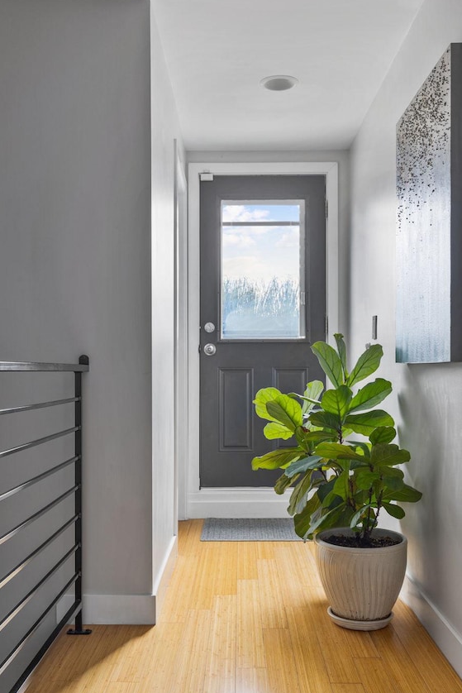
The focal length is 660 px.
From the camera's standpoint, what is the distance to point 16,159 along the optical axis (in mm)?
2359

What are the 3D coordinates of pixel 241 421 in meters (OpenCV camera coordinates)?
(0.07, 0.46, 4.06)

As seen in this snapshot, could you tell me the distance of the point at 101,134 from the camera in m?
2.38

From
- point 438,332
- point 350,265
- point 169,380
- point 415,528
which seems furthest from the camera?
point 350,265

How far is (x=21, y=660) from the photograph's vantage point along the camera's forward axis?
2.38 m

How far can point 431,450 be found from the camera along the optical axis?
2266 millimetres

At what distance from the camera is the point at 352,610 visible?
2269 millimetres

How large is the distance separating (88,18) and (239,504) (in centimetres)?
274

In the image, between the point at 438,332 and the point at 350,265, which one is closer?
the point at 438,332

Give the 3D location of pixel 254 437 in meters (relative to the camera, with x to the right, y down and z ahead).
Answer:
(0.15, 0.56, 4.05)

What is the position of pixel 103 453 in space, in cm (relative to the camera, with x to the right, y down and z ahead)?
(-46, 39, 237)

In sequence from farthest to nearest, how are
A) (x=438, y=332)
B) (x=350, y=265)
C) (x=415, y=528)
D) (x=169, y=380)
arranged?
1. (x=350, y=265)
2. (x=169, y=380)
3. (x=415, y=528)
4. (x=438, y=332)

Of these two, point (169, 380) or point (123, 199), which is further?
point (169, 380)

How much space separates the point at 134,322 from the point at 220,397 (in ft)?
5.84

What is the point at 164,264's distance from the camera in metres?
2.78

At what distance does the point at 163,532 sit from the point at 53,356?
2.94 ft

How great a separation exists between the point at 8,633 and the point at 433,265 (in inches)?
79.7

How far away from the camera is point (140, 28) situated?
7.83 feet

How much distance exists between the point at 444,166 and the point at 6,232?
150 cm

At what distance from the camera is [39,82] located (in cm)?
237

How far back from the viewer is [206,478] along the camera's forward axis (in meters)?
4.05

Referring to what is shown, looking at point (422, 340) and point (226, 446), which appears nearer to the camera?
point (422, 340)

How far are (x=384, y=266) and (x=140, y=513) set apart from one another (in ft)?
5.06
